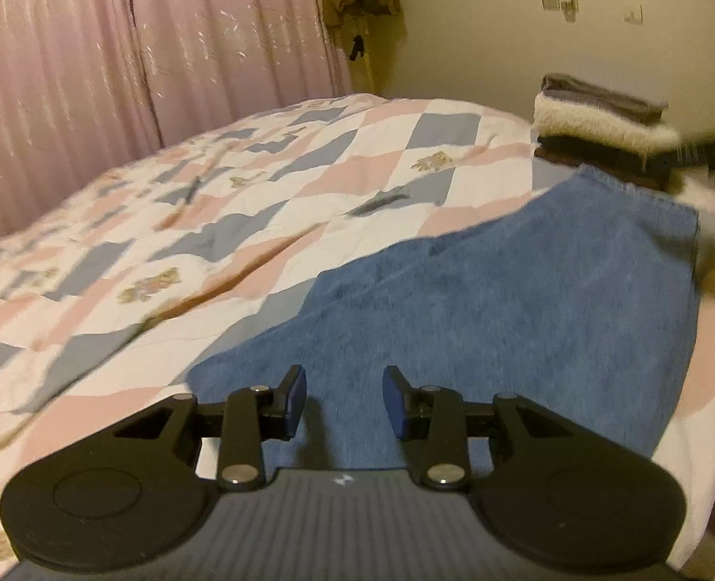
Is the point at (61, 255) nearer to the camera than the point at (523, 261), or the other way round?
Answer: point at (523, 261)
what is distance of the point at (278, 41) to the camera
(in cm)
Answer: 154
Camera distance of the point at (547, 147) in cm?
Answer: 55
What depth would a depth sensor at the camera report for the point at (465, 520) in cm?
Answer: 5
Is the point at (243, 80) further away from the camera than the point at (80, 100)?
Answer: Yes.
Could you work out the distance between the point at (80, 100) and the point at (278, 41) in cm?
Answer: 109
